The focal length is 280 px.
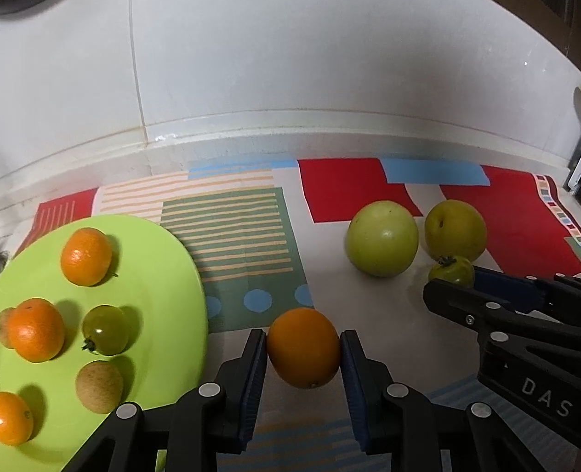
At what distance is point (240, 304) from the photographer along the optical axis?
0.537 ft

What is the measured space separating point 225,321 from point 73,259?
0.359 ft

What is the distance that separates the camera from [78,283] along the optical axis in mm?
147

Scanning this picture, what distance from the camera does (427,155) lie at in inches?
11.62

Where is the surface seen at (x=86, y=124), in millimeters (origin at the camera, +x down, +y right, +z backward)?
(-119, -206, -215)

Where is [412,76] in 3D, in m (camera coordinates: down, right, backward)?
(-0.174, 0.126, -0.247)

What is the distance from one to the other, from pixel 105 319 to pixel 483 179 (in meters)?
0.392

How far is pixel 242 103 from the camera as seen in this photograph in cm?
24.7

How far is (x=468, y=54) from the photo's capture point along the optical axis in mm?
226

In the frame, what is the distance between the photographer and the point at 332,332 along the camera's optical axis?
0.359 feet

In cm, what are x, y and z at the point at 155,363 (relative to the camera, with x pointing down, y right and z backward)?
(6.2, -6.9, -12.0)

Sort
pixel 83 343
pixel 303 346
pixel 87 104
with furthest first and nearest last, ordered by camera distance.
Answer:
pixel 87 104 > pixel 83 343 > pixel 303 346

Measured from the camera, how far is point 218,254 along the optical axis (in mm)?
192

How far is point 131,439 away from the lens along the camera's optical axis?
0.049 metres

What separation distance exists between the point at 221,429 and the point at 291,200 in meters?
0.197

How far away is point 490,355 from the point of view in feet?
0.212

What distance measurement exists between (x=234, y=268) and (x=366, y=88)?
218mm

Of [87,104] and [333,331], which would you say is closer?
[333,331]

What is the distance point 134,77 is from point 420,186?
0.302 meters

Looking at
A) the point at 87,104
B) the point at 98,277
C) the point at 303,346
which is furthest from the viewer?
the point at 87,104

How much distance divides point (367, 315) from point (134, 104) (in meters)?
0.269

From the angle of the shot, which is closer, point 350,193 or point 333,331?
point 333,331

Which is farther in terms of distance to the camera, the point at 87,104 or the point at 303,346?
the point at 87,104
